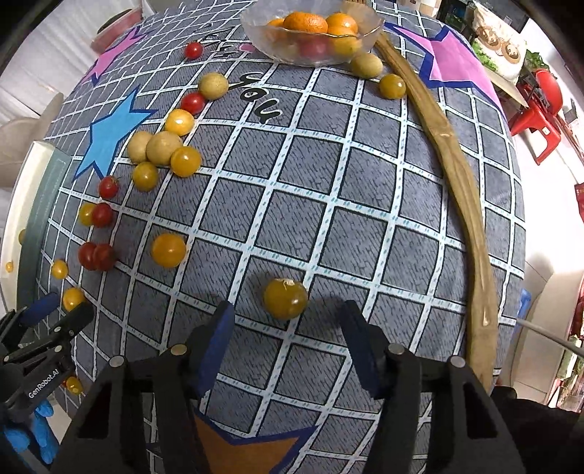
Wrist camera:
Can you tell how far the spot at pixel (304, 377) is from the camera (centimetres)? 12
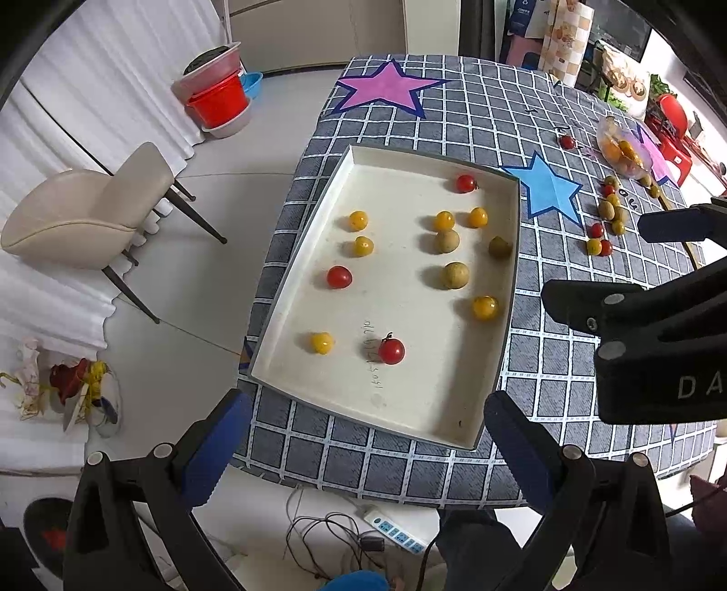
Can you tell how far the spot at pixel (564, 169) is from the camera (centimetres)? 30
